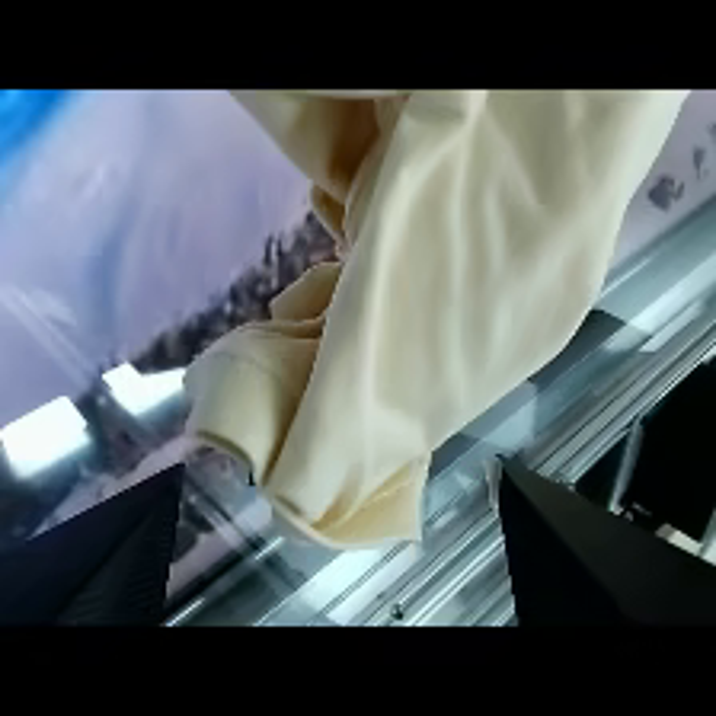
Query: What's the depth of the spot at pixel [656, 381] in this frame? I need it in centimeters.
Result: It's 61.3 cm away.
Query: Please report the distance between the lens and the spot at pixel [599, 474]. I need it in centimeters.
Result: About 62.1 cm.
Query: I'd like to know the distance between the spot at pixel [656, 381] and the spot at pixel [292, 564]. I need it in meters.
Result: ~0.365 m
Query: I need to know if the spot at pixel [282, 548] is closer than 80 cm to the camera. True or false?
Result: True.
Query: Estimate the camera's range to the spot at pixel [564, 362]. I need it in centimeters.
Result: Depth: 50.3 cm.
